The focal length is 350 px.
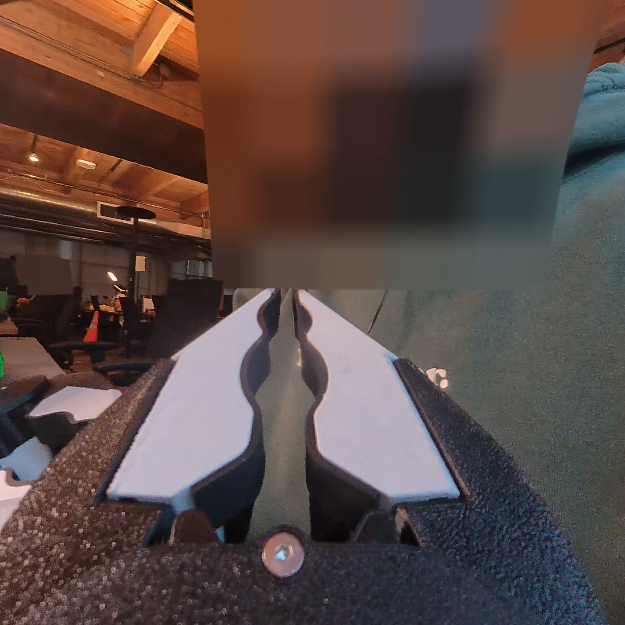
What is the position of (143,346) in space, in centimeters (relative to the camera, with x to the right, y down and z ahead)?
(-236.4, 49.5, 474.6)

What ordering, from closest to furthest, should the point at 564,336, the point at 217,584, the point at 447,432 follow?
the point at 217,584, the point at 447,432, the point at 564,336

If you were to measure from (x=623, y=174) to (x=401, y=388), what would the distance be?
224 mm

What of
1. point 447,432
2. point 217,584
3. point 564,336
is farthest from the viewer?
point 564,336

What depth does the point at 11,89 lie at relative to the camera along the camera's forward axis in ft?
10.562

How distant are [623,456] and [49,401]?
0.258 metres

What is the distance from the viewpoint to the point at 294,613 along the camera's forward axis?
0.044 metres

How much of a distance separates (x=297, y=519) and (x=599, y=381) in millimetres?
188

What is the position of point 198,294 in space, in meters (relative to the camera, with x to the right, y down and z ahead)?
(-0.449, -0.060, 1.357)

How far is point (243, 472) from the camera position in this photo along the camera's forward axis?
0.067 metres

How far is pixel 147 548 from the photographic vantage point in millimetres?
53

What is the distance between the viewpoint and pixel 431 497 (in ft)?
0.210

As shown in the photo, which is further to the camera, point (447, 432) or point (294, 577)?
point (447, 432)

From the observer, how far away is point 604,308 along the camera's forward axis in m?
0.181

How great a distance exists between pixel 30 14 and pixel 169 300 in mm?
3458

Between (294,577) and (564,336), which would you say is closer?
(294,577)

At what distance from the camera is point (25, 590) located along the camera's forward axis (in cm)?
4.7

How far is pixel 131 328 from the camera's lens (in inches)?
184.69

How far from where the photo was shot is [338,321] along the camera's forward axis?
0.373 feet

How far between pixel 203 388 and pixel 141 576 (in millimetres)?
43

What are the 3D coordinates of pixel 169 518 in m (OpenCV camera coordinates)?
(-0.025, 0.036, 0.058)

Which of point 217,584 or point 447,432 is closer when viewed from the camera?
point 217,584

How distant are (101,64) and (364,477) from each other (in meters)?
4.635
